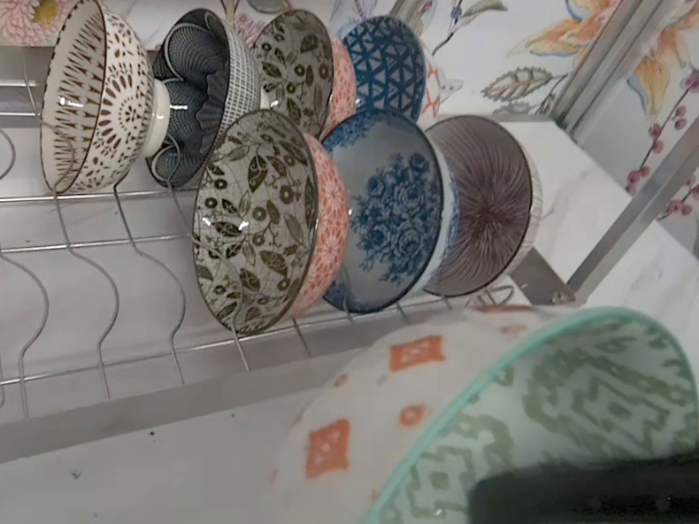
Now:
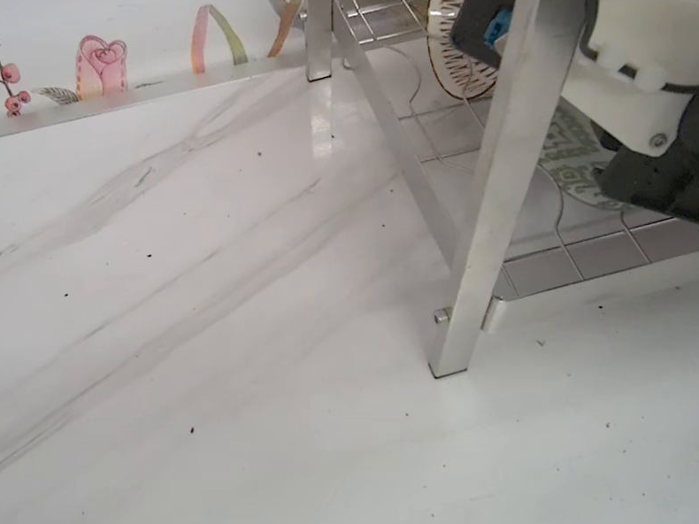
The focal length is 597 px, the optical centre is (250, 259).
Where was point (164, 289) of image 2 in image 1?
out of view
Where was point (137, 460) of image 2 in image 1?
out of view
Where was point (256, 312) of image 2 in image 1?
out of view
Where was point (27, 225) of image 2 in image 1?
out of view
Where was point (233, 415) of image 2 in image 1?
out of view
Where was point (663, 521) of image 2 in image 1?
out of view
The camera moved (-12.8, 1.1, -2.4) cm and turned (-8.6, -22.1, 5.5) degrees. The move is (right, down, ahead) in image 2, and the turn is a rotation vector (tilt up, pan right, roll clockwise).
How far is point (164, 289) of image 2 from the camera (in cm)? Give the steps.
In image 1: out of view, so can't triangulate
Depth: about 40.3 cm
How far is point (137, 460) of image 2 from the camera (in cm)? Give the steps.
In image 1: out of view, so can't triangulate
Depth: about 34.1 cm
